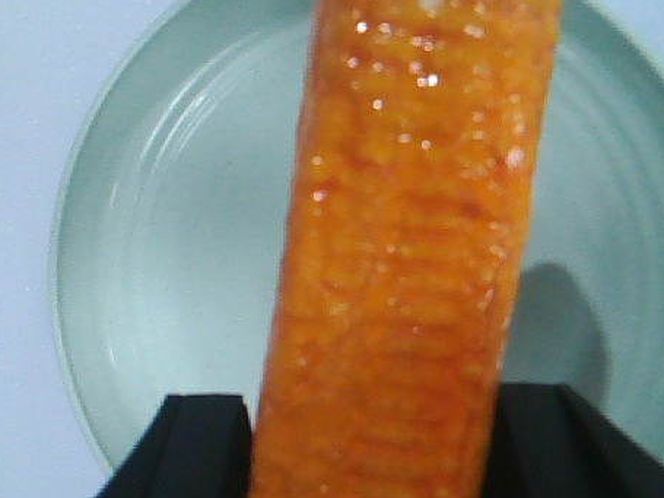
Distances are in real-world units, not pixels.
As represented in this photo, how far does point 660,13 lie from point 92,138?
17.3 cm

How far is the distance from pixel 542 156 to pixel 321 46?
12.2cm

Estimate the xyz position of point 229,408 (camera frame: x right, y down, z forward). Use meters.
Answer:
(-0.016, 0.024, 0.110)

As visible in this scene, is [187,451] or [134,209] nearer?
[187,451]

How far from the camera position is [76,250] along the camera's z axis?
233 millimetres

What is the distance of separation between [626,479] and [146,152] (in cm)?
18.6

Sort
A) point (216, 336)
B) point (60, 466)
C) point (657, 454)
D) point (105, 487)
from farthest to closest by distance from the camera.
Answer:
point (60, 466) > point (216, 336) > point (657, 454) > point (105, 487)

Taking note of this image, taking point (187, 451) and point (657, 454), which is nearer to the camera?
point (187, 451)

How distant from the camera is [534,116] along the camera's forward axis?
0.327 ft

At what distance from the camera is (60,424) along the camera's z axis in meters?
0.26

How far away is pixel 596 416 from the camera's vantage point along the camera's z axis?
0.10 metres

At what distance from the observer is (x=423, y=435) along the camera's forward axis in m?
0.10

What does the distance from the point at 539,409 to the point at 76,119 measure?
20.7 cm

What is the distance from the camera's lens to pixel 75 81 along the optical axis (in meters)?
0.26

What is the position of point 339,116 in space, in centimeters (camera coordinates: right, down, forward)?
(0.1, -1.8, 9.9)

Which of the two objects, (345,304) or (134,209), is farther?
(134,209)

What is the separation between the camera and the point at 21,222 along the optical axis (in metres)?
0.27

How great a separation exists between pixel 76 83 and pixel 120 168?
0.05 m

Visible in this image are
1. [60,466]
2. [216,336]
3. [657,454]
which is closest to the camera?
[657,454]

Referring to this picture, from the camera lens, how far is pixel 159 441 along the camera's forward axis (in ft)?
0.34

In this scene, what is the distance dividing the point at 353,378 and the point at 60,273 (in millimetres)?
159

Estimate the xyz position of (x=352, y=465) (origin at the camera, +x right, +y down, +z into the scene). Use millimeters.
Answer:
(3, 29, 98)

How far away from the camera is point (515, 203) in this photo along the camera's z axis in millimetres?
100
